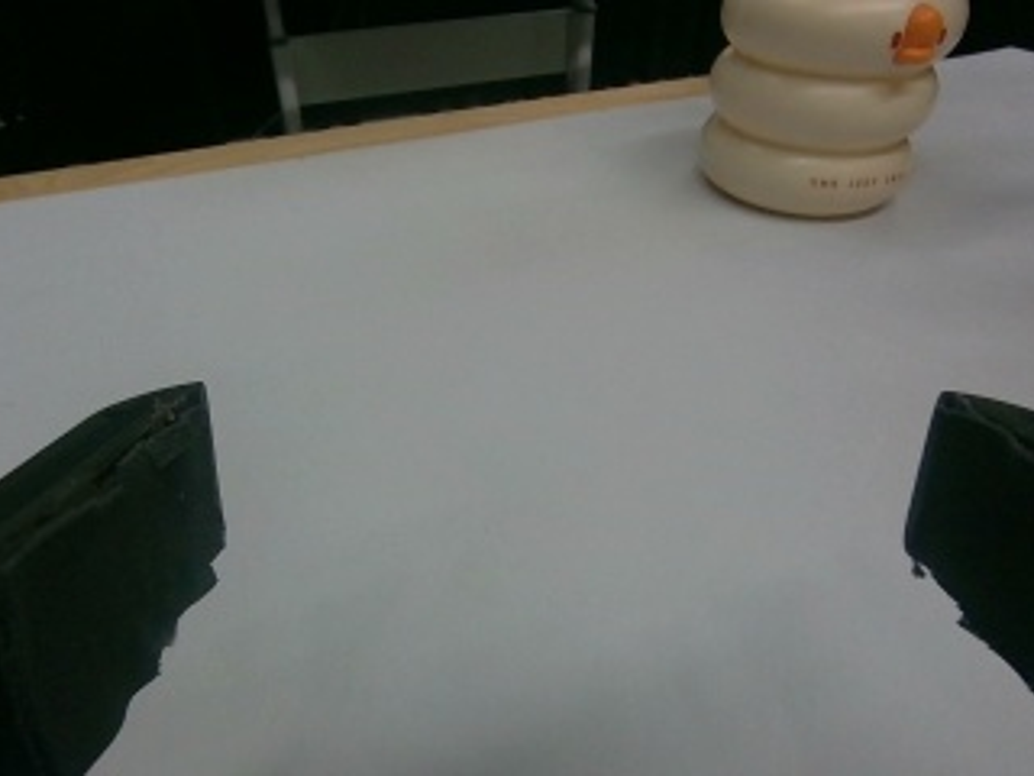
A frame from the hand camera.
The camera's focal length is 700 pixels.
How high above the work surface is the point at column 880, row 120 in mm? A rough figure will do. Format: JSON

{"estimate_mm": 49}

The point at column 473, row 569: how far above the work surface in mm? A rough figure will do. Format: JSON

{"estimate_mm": 0}

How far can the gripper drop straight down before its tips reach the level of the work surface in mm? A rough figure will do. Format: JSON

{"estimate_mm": 75}

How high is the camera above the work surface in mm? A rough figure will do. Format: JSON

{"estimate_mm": 154}

